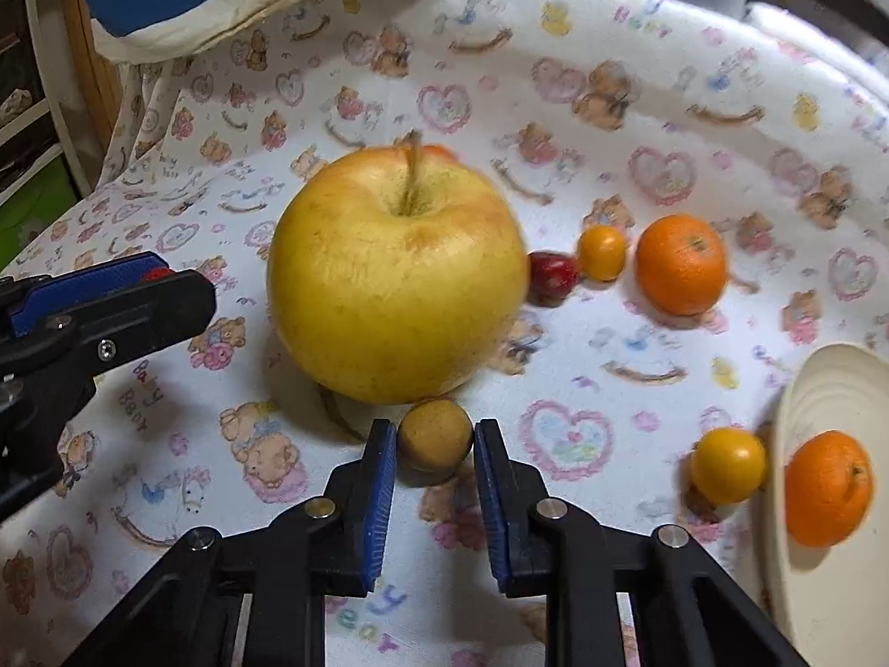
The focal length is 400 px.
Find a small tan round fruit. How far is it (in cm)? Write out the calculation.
Location: (434, 434)
Opposite edges: (413, 468), (457, 404)
Apparent size = sqrt((457 - 413)^2 + (468 - 404)^2) = 78 px
True size ≈ 2.5 cm
Distance from the camera = focal length * true size / apparent size = 400 * 2.5 / 78 = 12.8 cm
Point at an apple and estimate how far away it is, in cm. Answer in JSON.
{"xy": [396, 277], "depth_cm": 10.1}
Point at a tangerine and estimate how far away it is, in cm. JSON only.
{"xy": [682, 264], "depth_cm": 15.6}
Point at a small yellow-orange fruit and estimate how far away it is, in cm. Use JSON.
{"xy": [601, 252], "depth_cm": 18.0}
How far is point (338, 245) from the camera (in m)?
0.104
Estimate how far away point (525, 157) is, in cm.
21.4
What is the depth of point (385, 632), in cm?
9.5
